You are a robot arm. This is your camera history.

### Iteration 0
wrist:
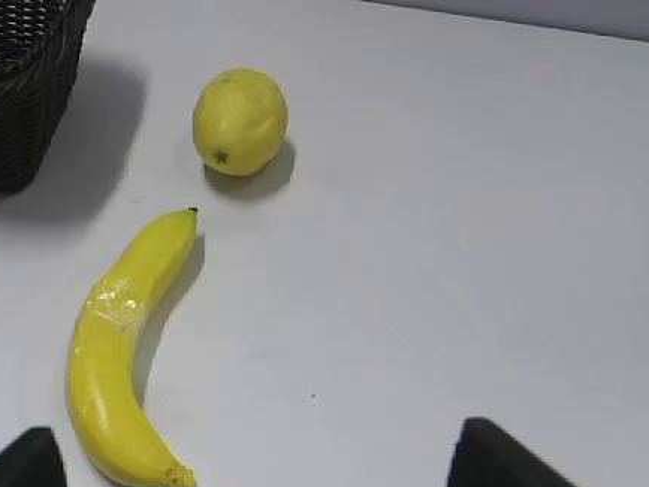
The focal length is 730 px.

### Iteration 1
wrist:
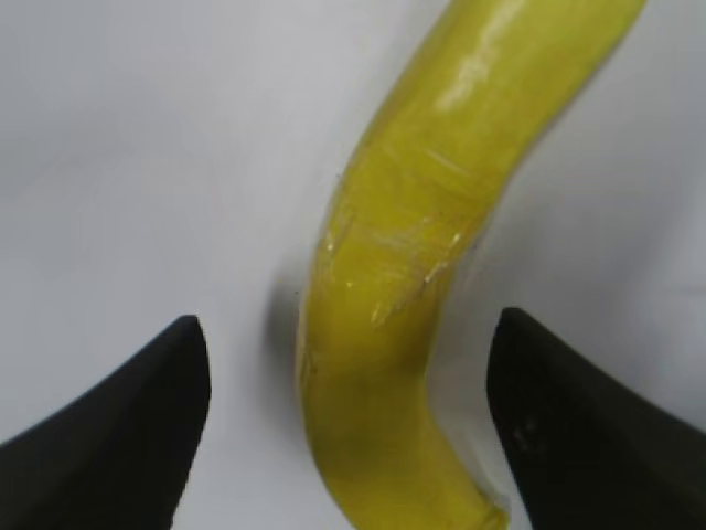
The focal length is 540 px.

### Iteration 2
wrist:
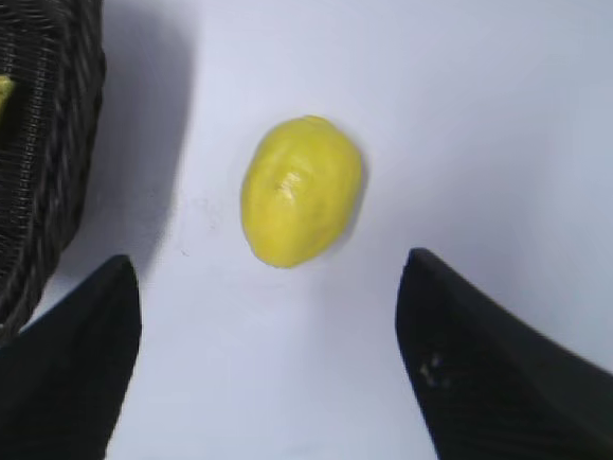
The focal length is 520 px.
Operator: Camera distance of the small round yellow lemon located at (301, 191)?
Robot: 10.6 in
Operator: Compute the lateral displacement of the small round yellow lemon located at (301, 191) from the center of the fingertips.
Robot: 0.7 in right
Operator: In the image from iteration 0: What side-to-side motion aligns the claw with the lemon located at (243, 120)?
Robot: 0.2 in left
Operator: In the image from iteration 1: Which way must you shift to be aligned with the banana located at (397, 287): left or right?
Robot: right
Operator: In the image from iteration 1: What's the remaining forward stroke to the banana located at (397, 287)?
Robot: 0.9 in
